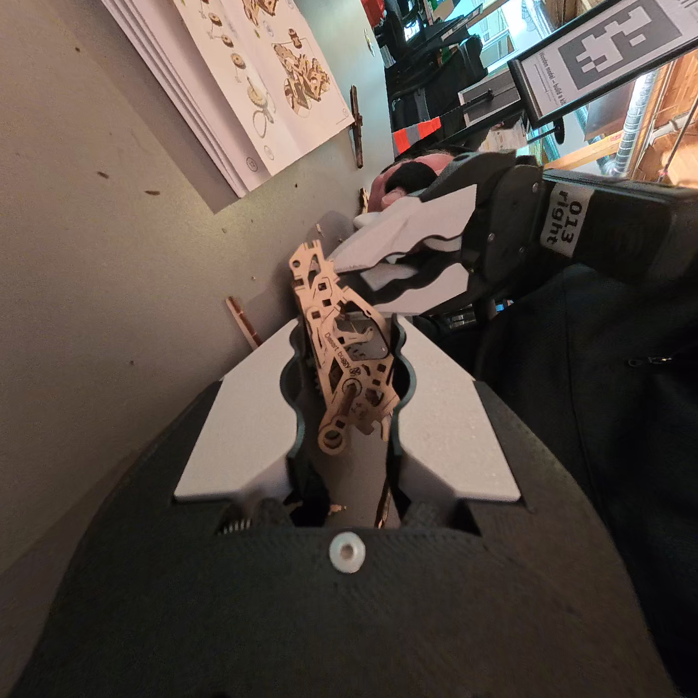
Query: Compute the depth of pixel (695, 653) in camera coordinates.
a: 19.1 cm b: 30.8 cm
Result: a
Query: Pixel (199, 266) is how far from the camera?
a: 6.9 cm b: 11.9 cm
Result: b
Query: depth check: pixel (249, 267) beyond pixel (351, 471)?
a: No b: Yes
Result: a
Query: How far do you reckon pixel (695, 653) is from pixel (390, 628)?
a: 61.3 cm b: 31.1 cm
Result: b
